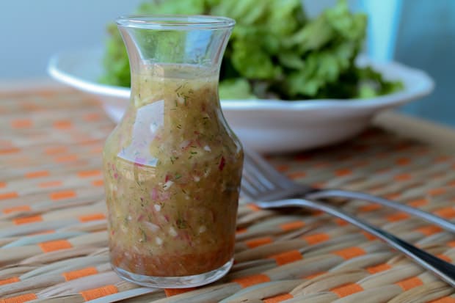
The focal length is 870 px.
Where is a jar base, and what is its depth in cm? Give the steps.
Position in the image: (175, 279)
Opposite edges: (122, 278), (229, 269)
Size in pixels = sqrt((229 - 122)**2 + (278 - 269)**2) = 107 px
Physical size ~ 4.6 cm
Distance from the camera = focal length * physical size / size in pixels = 870 * 4.6 / 107 = 37.4 cm
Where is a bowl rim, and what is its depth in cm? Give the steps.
Position in the image: (384, 100)
Opposite edges: (47, 70), (428, 91)
Size in pixels = sqrt((428 - 47)**2 + (91 - 70)**2) = 382 px
Physical size ~ 23.7 cm
Distance from the camera = focal length * physical size / size in pixels = 870 * 23.7 / 382 = 54.0 cm
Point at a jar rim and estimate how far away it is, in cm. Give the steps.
Position in the image: (175, 22)
Opposite edges: (116, 20), (235, 22)
Size in pixels = sqrt((235 - 116)**2 + (22 - 20)**2) = 119 px
Physical size ~ 4.9 cm
Distance from the camera = focal length * physical size / size in pixels = 870 * 4.9 / 119 = 35.8 cm
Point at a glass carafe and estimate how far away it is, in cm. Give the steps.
Position in the image: (174, 156)
Opposite edges: (169, 286), (176, 17)
Size in pixels = sqrt((176 - 169)**2 + (286 - 17)**2) = 269 px
Physical size ~ 11.3 cm
Distance from the camera = focal length * physical size / size in pixels = 870 * 11.3 / 269 = 36.5 cm
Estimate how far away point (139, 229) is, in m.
0.369
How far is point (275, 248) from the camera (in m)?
0.423
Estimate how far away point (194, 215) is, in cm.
36.7
